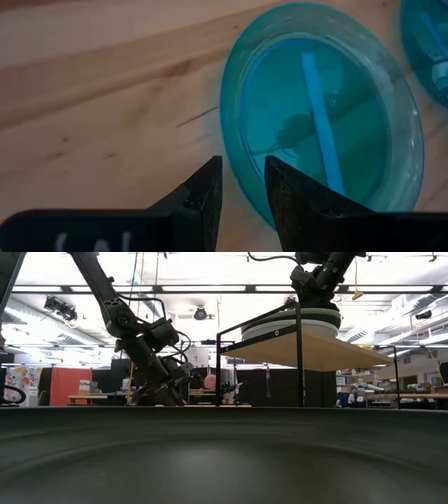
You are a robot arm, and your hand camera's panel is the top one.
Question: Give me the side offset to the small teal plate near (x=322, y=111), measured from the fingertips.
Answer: 2.2 inches right, approximately.

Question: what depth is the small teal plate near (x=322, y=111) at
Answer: Depth: 6.2 inches.

